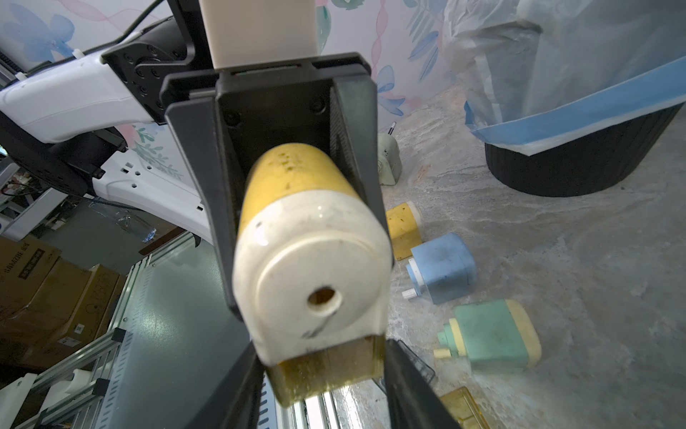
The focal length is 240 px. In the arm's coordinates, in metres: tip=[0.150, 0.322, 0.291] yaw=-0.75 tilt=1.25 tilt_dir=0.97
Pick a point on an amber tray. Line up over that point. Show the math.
Amber tray: at (327, 375)
Spot straight below the gripper: (329, 351)
Error right in the picture ≈ -0.001 m
Error up in the picture ≈ -0.008 m
Picture right, in the arm's axes = (cos(yaw), sin(yaw)) = (cos(-0.75), sin(-0.75)) = (0.732, -0.682)
Picture up, in the arm's axes = (-sin(yaw), cos(yaw)) = (0.682, 0.732)
Move = error right × picture right + error up × picture up = -0.001 × (0.732, -0.682) + (-0.008) × (0.682, 0.732) = (-0.006, -0.005) m
New position = tip + move = (0.150, 0.322) + (-0.006, -0.005) = (0.144, 0.317) m
Distance to move = √((-0.006)² + (-0.005)²) = 0.008 m
Lined up already (within 0.02 m)? 0.008 < 0.02, so yes
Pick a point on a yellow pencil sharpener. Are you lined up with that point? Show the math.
Yellow pencil sharpener: at (311, 260)
Spot straight below the gripper: (329, 351)
Error right in the picture ≈ 0.018 m, ignoring height (the point only appears left of the landing spot because of the viewpoint)
Error up in the picture ≈ 0.004 m
Picture right, in the arm's axes = (cos(yaw), sin(yaw)) = (cos(-0.75), sin(-0.75)) = (0.732, -0.682)
Picture up, in the arm's axes = (-sin(yaw), cos(yaw)) = (0.682, 0.732)
Move = error right × picture right + error up × picture up = 0.018 × (0.732, -0.682) + 0.004 × (0.682, 0.732) = (0.016, -0.009) m
New position = tip + move = (0.150, 0.322) + (0.016, -0.009) = (0.166, 0.313) m
Distance to move = √(0.016² + (-0.009)²) = 0.018 m
Lined up (within 0.02 m)? 0.018 < 0.02, so yes
